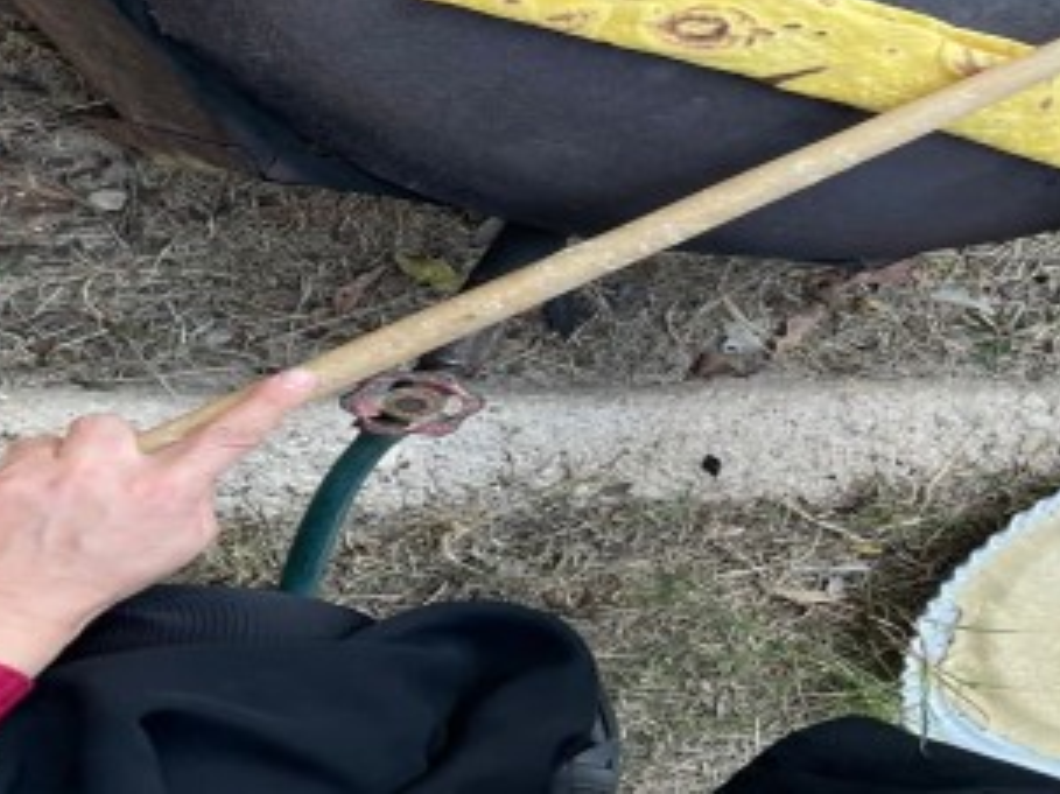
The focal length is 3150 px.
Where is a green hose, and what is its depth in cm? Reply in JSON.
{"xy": [330, 512], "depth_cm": 143.6}
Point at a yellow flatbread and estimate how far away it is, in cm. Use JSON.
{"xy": [788, 36], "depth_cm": 129.0}
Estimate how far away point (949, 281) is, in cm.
185.4
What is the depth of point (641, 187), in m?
1.344
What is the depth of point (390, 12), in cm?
128.8
